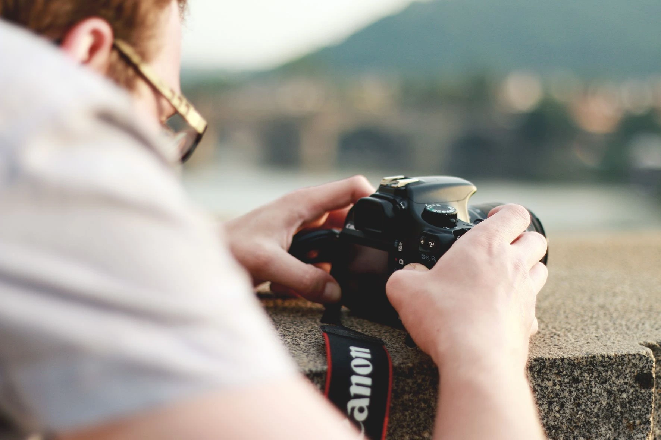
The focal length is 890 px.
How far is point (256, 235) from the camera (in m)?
1.000
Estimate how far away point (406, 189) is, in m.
0.929
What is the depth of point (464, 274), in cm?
76.3
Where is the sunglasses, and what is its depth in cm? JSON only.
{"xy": [184, 110], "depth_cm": 75.9}
